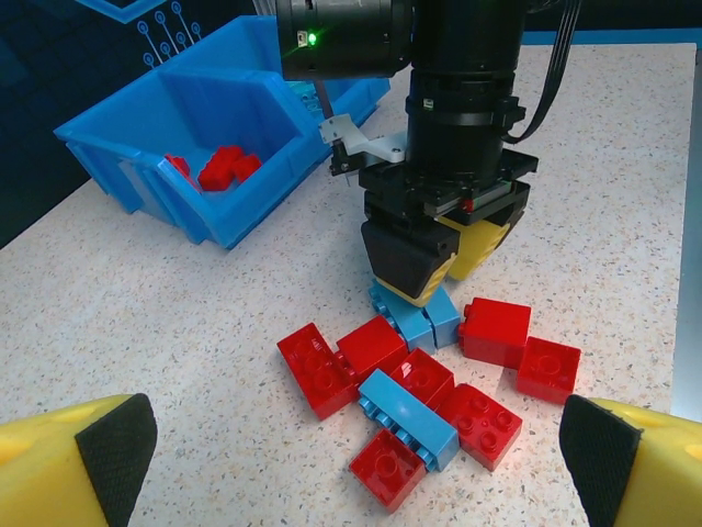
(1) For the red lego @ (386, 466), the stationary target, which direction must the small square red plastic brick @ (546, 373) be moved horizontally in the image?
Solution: Left.
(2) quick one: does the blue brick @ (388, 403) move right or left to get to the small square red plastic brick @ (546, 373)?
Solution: Right.
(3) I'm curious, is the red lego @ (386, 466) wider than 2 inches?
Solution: Nope.
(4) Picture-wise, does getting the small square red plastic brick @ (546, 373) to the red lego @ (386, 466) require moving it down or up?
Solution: Down.
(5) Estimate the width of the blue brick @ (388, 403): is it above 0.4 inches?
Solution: Yep.
